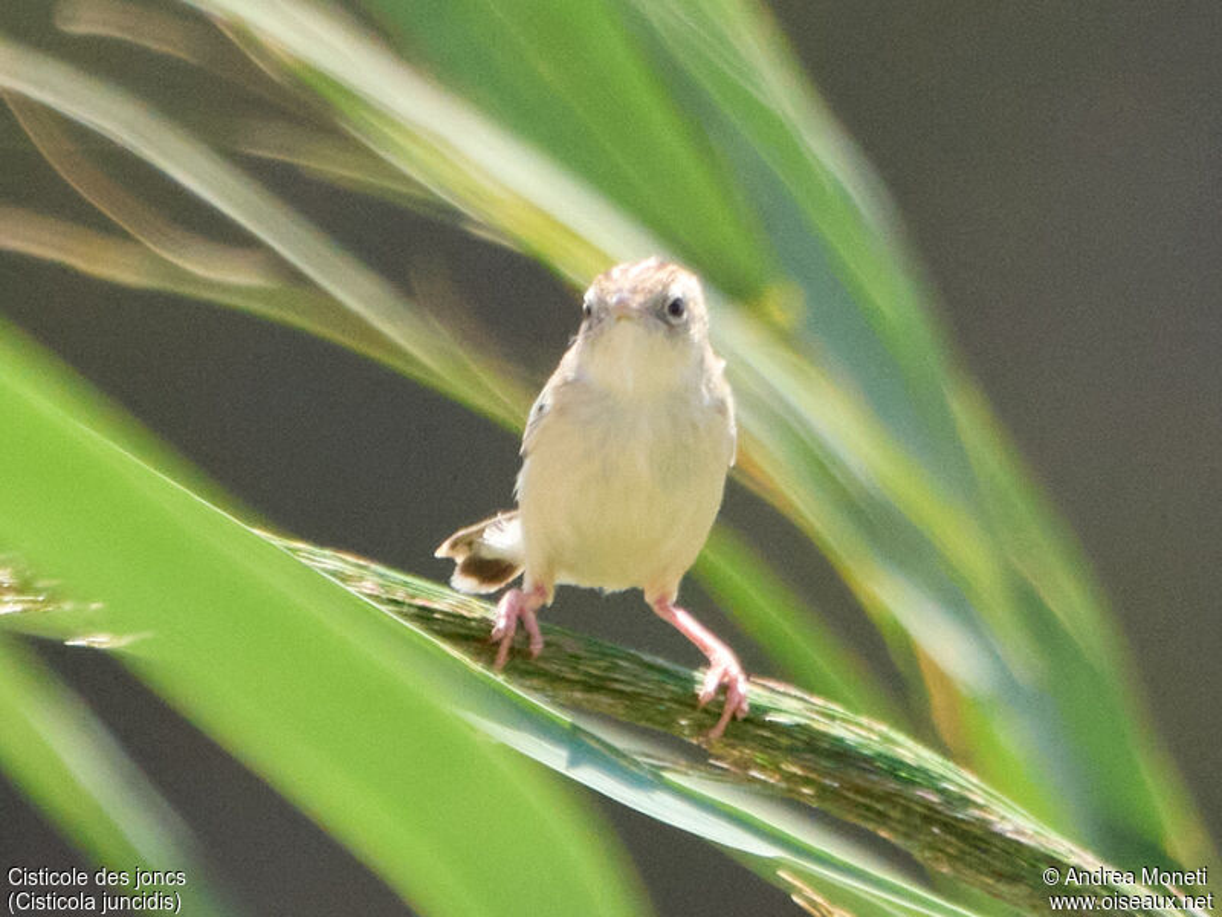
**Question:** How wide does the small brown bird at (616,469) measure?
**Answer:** Roughly 3.7 centimeters.

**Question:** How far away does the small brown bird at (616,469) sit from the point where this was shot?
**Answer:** The depth is 40.2 centimeters.

